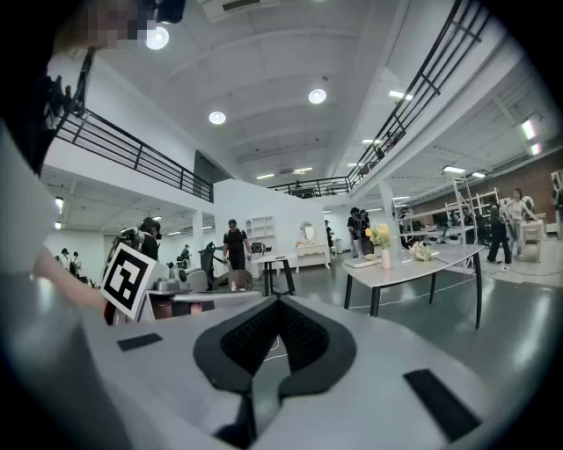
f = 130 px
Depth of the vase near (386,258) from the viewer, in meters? Estimated at 0.689 meters.
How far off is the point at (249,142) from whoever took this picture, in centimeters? It's about 576.9 centimeters away.
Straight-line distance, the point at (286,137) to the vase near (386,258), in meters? I get 6.806 meters.
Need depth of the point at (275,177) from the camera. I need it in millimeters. 8570 millimeters from the camera.
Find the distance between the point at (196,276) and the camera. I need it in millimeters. It's about 1296 millimeters away.
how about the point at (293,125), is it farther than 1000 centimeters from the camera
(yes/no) No.
